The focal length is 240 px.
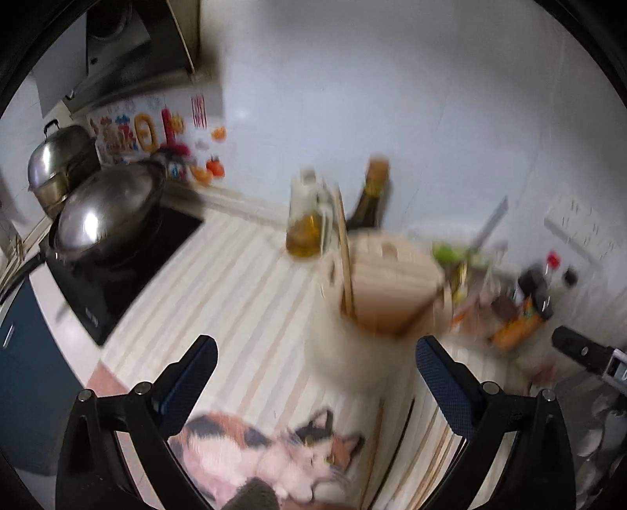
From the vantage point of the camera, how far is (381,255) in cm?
25.5

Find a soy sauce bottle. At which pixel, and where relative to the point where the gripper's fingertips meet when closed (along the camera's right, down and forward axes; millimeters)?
(372,196), offset (89, -143, 225)

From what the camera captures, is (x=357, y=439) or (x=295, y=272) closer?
(x=357, y=439)

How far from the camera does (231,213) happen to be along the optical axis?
0.567m

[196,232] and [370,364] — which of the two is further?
[196,232]

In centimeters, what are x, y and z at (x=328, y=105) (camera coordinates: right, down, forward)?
(2.1, -25.4, 31.8)

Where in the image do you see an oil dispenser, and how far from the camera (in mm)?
(303,224), 426 mm

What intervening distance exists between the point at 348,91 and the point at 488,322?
450mm

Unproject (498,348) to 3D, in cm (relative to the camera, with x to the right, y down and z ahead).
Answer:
(36.7, 16.6, 35.7)

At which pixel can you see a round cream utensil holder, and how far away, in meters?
[365,337], 0.191 meters

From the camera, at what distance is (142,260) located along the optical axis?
43.9 cm

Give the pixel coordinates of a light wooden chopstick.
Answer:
(345, 254)

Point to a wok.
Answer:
(102, 219)

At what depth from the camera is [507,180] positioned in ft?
0.916

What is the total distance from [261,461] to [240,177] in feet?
1.788

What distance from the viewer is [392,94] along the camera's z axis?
0.270 m

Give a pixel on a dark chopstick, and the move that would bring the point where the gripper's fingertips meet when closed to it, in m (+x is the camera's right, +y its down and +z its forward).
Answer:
[397,447], offset (0.128, 0.248, 0.148)

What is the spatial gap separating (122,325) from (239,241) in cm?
31.6

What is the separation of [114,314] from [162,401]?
18.39 inches

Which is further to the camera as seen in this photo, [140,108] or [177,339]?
[140,108]

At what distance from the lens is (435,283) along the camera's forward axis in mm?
237

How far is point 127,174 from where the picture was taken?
0.382 meters

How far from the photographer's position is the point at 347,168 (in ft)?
1.299
